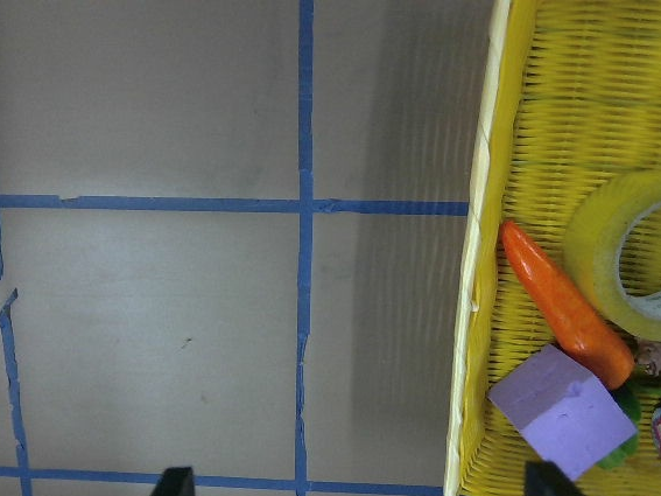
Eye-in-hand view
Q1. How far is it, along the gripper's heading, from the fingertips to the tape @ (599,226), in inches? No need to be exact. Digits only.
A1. 8

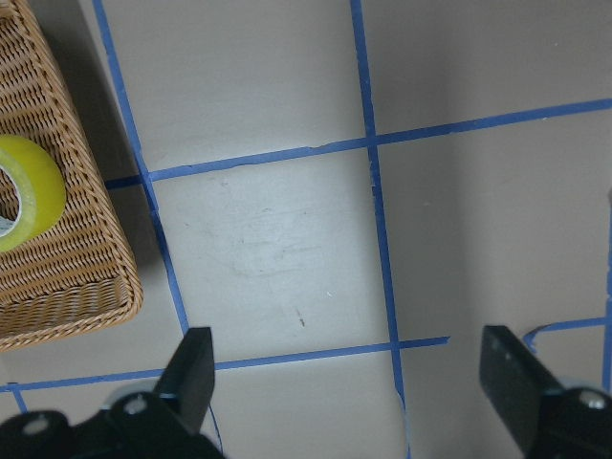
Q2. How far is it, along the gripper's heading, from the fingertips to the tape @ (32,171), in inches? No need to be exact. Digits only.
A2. 11

